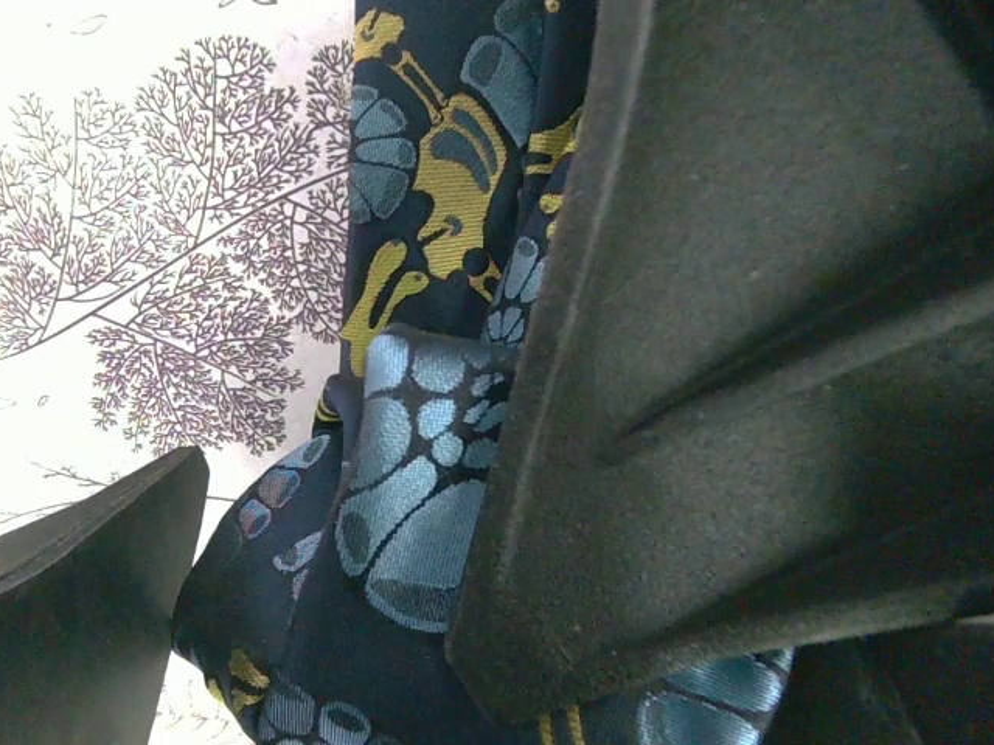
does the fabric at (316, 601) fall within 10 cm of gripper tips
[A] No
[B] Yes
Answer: [B] Yes
